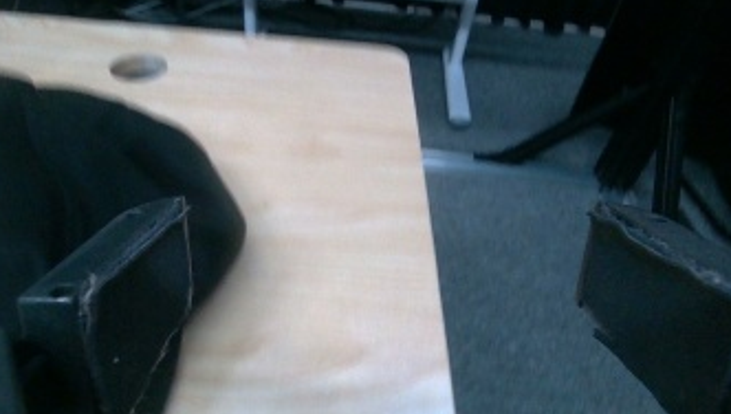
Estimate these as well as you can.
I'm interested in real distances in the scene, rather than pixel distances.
Point (256, 289) and point (586, 91) are 1.410 m apart.
Point (707, 175) and point (346, 172) are 1.314 m apart.
Point (296, 122) and point (219, 366) are 0.215 m apart.
The camera is separated from point (586, 91) by 1.425 m.
The camera sees point (674, 82) at a depth of 1.137 m.
Out of point (707, 175) and point (296, 122), closest to the camera is point (296, 122).
Of point (219, 366) and point (346, 172), the more remote from the camera is point (346, 172).
From the lens, point (256, 289) is about 0.263 m away.
